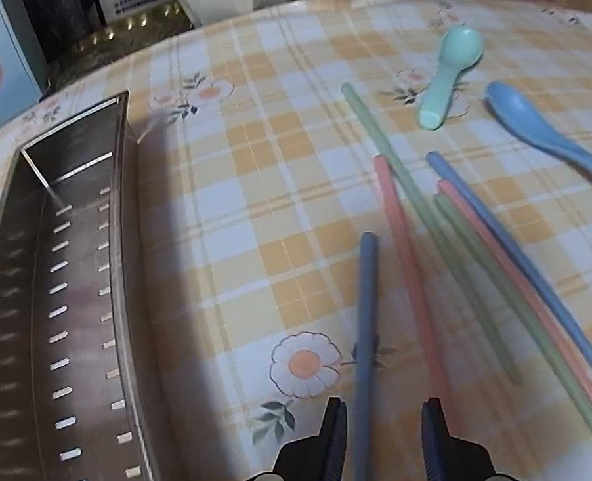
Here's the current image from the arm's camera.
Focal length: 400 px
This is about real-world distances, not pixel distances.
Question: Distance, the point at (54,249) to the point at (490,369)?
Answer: 26.1 cm

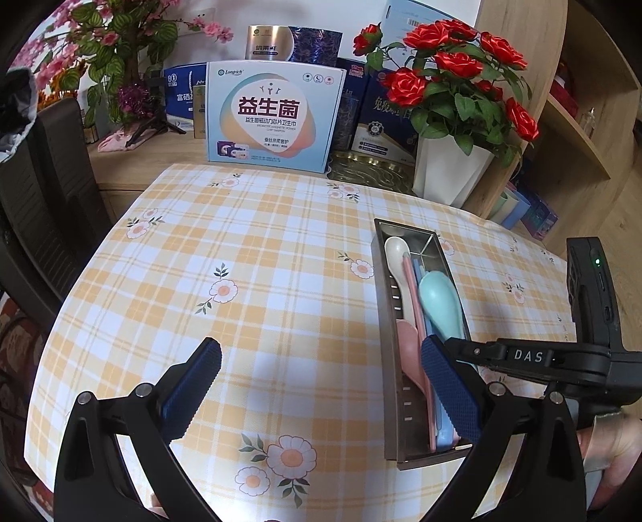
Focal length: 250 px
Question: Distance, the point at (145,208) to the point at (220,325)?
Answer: 25.3 cm

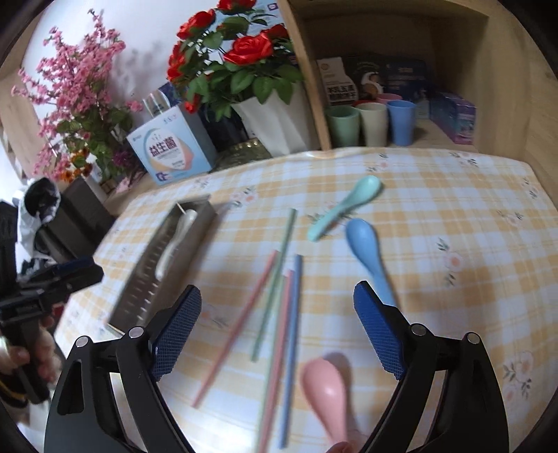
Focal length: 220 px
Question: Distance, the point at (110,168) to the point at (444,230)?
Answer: 124.5 cm

